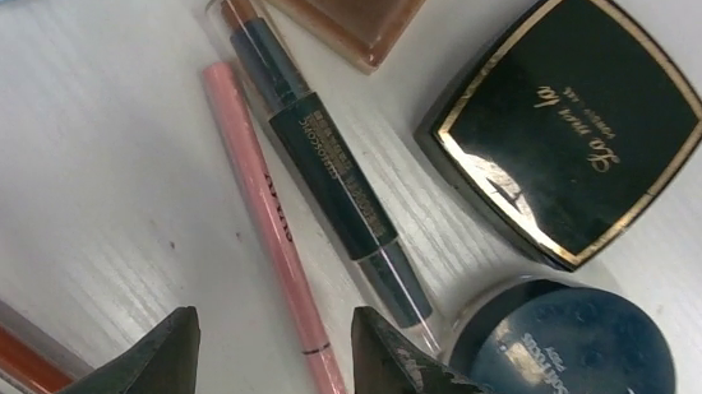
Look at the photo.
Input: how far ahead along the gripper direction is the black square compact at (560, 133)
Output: Approx. 1.8 inches.
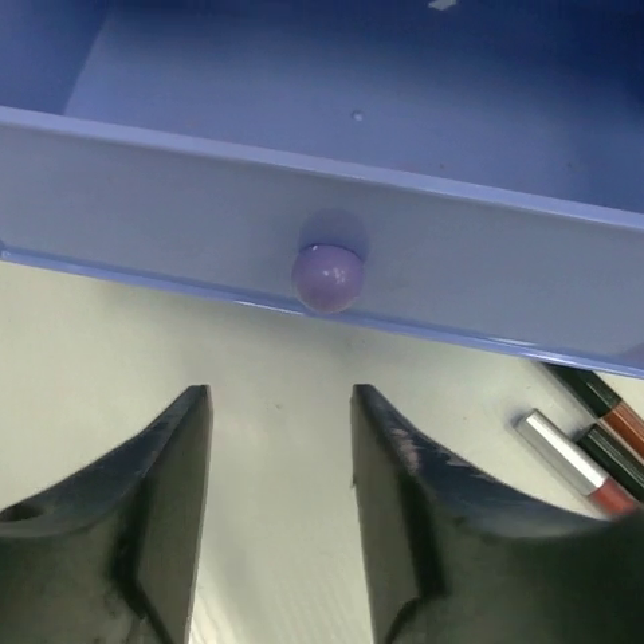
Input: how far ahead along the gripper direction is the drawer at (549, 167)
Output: Approx. 3.5 inches.
